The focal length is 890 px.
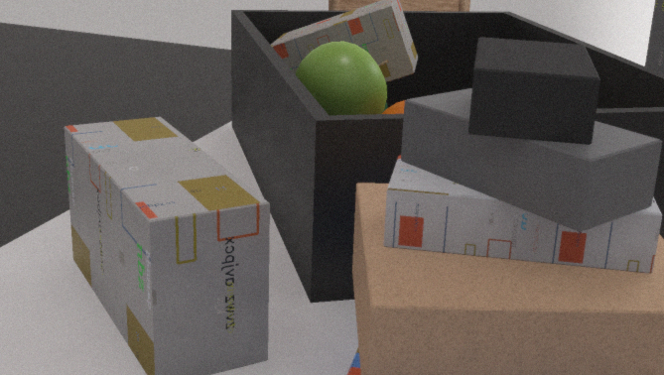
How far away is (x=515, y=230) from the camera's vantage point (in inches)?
15.02

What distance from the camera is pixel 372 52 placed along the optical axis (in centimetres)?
79.9

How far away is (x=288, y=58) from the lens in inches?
31.93

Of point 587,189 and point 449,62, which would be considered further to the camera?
point 449,62

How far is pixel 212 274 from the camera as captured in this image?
0.463 meters

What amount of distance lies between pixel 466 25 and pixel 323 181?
46.0 cm

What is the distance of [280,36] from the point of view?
2.950 feet

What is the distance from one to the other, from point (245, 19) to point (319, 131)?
345 mm

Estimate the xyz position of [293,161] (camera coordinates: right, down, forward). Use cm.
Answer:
(-2.6, -1.8, 60.1)

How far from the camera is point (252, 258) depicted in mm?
472

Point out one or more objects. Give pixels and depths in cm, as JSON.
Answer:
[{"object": "box", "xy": [533, 166], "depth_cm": 35.7}]

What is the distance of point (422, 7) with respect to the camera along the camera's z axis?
2638 mm

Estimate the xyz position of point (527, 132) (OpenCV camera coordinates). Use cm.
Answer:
(7.8, -2.2, 35.5)

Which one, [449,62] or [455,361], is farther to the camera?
[449,62]

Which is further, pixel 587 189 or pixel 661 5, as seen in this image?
pixel 661 5

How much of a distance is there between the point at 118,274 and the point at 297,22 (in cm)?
45.5

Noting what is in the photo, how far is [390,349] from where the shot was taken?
13.74 inches

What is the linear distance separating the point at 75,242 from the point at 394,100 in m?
0.444
